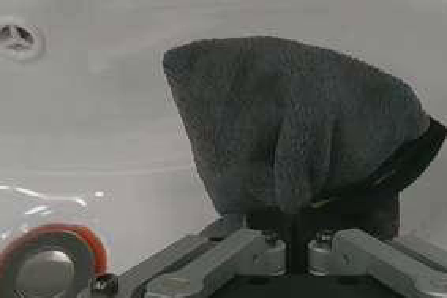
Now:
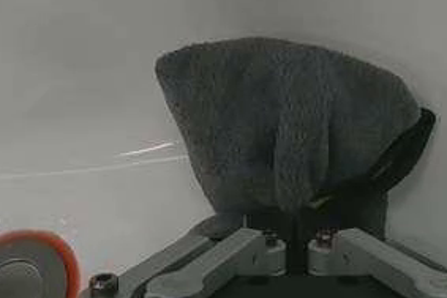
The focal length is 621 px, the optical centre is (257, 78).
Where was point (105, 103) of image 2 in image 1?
[147, 118]
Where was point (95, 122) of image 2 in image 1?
[136, 134]
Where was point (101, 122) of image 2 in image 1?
[141, 135]
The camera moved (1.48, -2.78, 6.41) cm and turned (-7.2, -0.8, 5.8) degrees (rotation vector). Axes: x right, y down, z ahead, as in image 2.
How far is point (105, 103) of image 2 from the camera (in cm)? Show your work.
Same point in image 1: (147, 118)
Lens distortion: small
Corrected for the turn = (147, 118) rotated by (7.2, 0.8, -5.8) degrees = (157, 50)
Parallax in y = 50 - 103 = -53 px
Pixels from centre = 50 - 78 = -28 px
Depth = (focal length × move down - pixels from centre × move ahead) / parallax = (621 × (-2.78) - (-28) × 6.41) / (-53) = (-1726.38 - (-179.48)) / (-53) = -1546.9 / (-53) = 29.2 cm
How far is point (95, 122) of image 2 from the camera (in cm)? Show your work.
Same point in image 1: (136, 134)
Lens distortion: small
Corrected for the turn = (136, 134) rotated by (7.2, 0.8, -5.8) degrees = (148, 67)
Parallax in y = 67 - 122 = -55 px
Pixels from centre = 67 - 78 = -11 px
Depth = (focal length × move down - pixels from centre × move ahead) / parallax = (621 × (-2.78) - (-11) × 6.41) / (-55) = (-1726.38 - (-70.51)) / (-55) = -1655.87 / (-55) = 30.1 cm
